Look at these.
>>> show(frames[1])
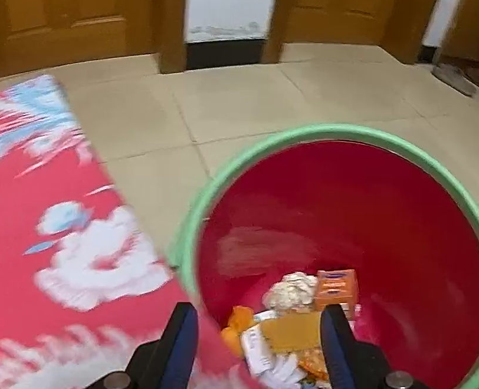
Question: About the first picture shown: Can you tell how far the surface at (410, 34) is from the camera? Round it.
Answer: 1.7 m

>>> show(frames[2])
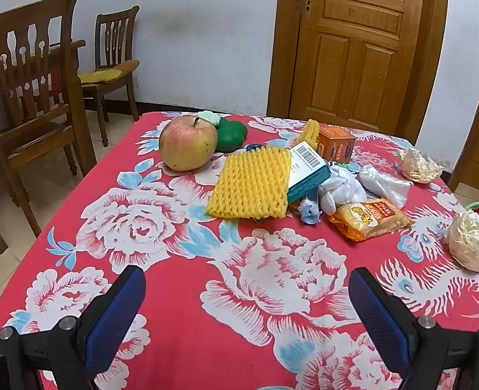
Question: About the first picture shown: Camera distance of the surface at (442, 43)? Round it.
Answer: 1.8 m

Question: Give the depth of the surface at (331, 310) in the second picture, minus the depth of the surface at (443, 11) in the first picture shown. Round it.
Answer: -1.4 m

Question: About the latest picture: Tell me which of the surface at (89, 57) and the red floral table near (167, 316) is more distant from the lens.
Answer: the surface at (89, 57)

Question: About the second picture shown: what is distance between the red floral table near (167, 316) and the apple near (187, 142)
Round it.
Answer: 0.2 m

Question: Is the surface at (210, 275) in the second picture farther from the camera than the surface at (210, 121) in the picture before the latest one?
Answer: no

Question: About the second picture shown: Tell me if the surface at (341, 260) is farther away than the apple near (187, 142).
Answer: no

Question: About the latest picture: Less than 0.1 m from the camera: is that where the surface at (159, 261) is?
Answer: no

